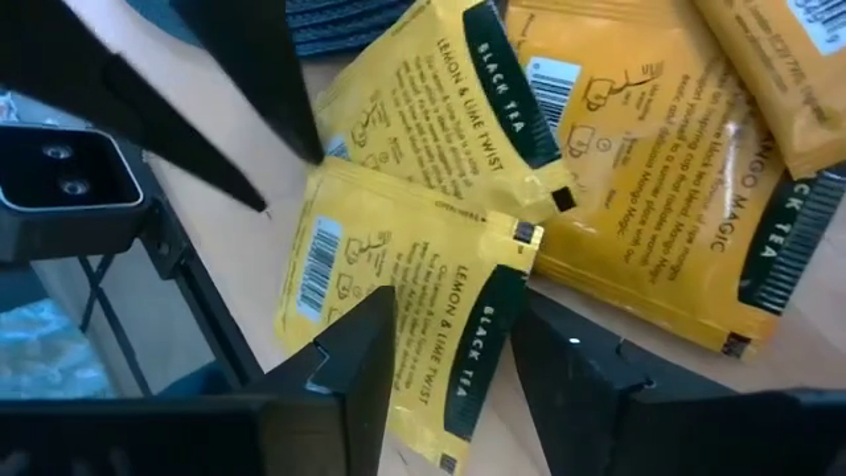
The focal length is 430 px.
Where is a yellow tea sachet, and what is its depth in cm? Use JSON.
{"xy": [685, 239], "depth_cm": 8.5}
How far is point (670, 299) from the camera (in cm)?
8.8
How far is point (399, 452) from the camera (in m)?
0.13
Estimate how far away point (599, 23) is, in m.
0.09
